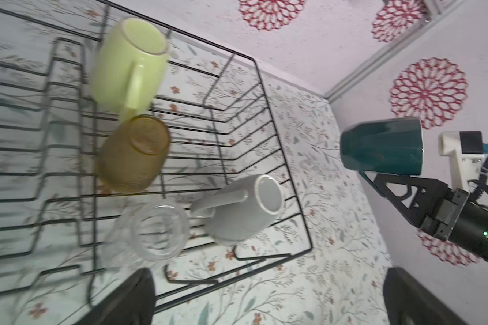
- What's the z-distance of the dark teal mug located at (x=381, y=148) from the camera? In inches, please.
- 14.1 inches
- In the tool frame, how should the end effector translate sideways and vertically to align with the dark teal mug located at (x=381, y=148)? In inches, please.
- 6.4 inches right / 3.2 inches down
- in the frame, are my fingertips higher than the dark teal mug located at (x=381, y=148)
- no
